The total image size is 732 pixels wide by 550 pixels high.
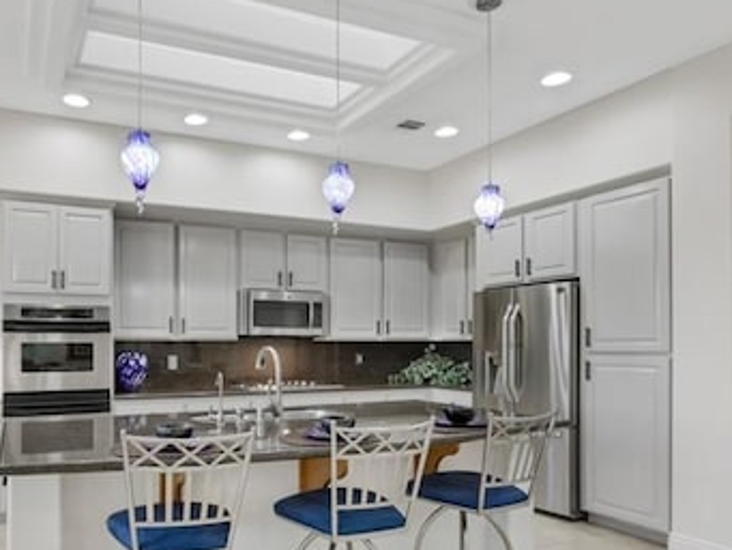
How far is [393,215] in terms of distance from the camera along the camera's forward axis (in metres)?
5.55

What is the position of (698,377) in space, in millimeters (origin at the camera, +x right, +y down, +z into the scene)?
(1812, 603, 3732)

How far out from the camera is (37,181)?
383 cm

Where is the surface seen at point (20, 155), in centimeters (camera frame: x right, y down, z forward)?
(-233, -81, 380)

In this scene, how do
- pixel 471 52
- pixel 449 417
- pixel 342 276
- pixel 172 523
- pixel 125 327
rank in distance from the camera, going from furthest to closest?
pixel 342 276
pixel 125 327
pixel 471 52
pixel 449 417
pixel 172 523

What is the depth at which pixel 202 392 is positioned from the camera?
4657mm

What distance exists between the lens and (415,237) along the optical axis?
6.04 m

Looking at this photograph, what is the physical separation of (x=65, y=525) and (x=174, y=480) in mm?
459

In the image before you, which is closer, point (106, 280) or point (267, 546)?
point (267, 546)

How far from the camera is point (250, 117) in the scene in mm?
4168

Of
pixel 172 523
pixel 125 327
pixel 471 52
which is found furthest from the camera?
pixel 125 327

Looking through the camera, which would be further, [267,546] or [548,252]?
[548,252]

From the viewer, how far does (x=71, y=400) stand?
153 inches

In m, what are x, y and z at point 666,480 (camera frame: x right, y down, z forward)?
(1.76, 1.26, 3.88)

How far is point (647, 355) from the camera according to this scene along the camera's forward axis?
406cm

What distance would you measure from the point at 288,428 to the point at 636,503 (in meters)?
2.56

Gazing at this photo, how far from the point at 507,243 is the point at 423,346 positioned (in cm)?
175

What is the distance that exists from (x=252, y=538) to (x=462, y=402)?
3.25 m

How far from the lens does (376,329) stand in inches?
227

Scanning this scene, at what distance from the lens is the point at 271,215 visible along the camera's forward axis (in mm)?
4839

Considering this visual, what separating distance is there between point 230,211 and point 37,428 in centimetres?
251

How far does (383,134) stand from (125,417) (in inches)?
114

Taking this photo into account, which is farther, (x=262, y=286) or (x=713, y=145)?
(x=262, y=286)
